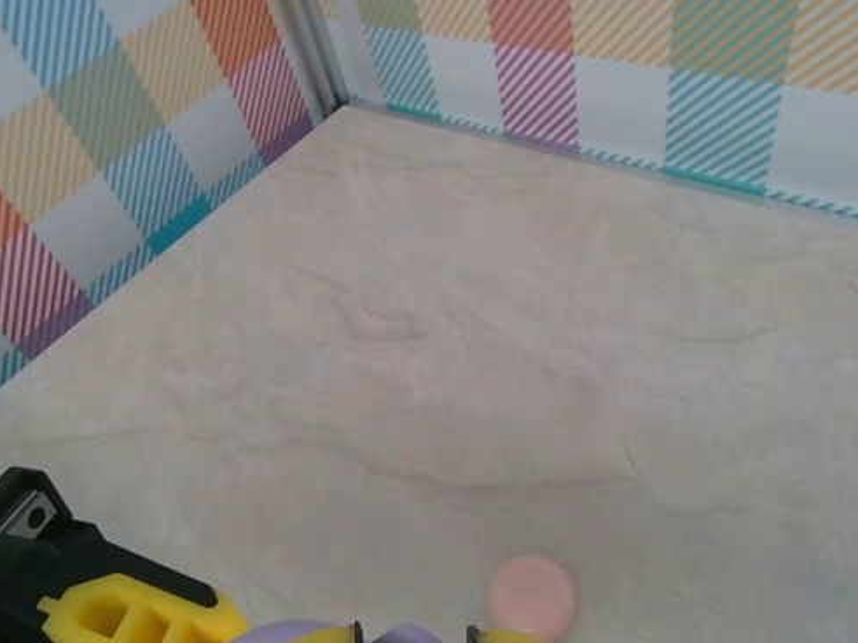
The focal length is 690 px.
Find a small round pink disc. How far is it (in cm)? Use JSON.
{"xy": [532, 598], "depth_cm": 37.3}
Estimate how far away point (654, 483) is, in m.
0.416
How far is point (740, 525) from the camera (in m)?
0.387
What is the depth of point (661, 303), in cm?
50.0
